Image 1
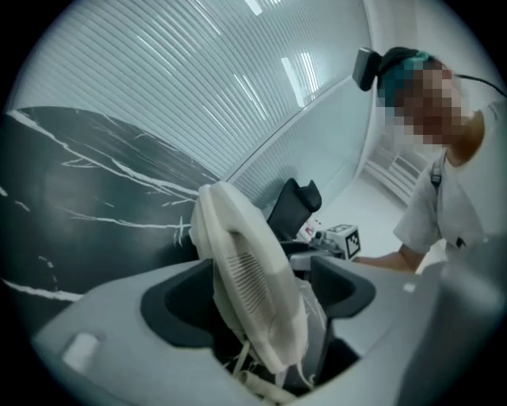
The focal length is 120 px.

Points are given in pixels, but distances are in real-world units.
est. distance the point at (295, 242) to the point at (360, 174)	135.9 inches.
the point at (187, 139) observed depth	16.1 inches.
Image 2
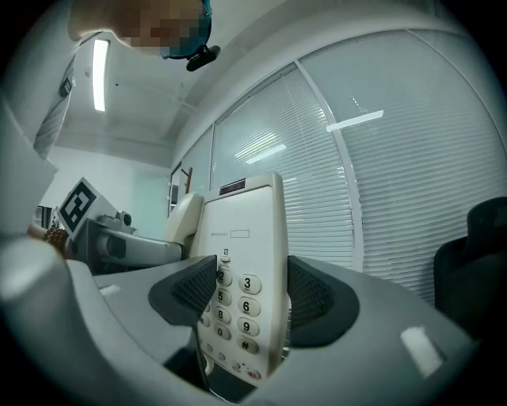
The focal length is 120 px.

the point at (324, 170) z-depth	22.3 inches.
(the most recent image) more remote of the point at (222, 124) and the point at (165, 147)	The point at (165, 147).
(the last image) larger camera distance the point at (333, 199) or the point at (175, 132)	The point at (175, 132).
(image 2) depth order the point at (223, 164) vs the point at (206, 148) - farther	The point at (206, 148).
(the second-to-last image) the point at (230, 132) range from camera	19.5 inches.
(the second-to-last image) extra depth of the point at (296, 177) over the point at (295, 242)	30.2 inches.
